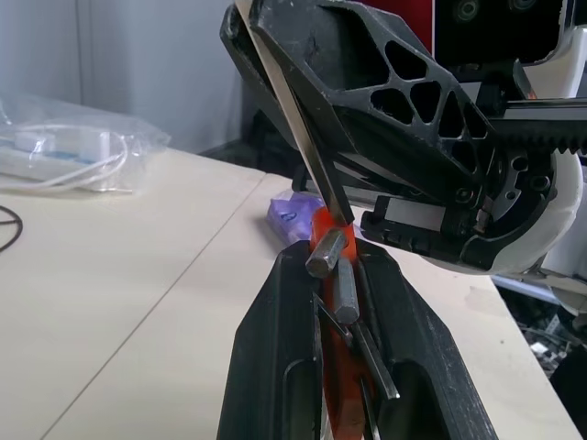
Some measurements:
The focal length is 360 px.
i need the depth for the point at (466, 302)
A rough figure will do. The camera's distance to the point at (466, 302) comes out to 45 cm.
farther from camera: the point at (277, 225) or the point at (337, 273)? Of the point at (277, 225) and the point at (337, 273), the one sitting further away is the point at (277, 225).
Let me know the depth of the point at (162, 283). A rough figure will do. The point at (162, 283) sits 36 cm from the camera.
